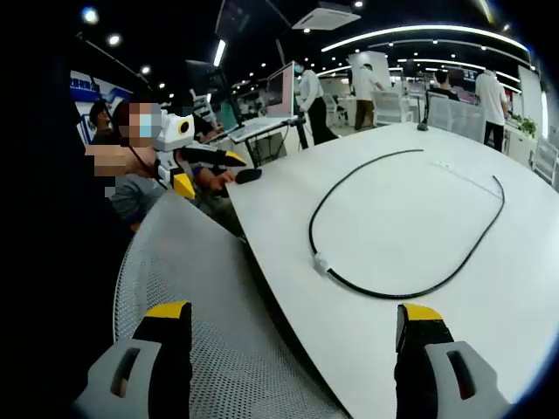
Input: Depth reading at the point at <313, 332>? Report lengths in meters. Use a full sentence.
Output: Seen from the camera, the point at <313, 332> lies at a depth of 0.190 m.
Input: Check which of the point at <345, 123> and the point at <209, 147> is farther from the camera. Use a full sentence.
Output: Of the point at <345, 123> and the point at <209, 147>, the camera is farther from the point at <345, 123>.
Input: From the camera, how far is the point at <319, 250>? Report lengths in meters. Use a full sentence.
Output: From where the picture was taken, the point at <319, 250> is about 0.297 m away.
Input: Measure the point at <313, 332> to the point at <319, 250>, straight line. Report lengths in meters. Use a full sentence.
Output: From the point at <313, 332> to the point at <319, 250> it is 0.137 m.
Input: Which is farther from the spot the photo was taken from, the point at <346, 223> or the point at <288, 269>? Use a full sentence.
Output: Comparing the point at <346, 223> with the point at <288, 269>, the object at greater depth is the point at <346, 223>.
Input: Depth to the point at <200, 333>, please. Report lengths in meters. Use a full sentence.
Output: The point at <200, 333> has a depth from the camera of 0.150 m.
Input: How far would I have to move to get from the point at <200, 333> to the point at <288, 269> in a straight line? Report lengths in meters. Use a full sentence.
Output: The real-world distance between the point at <200, 333> and the point at <288, 269> is approximately 0.166 m.
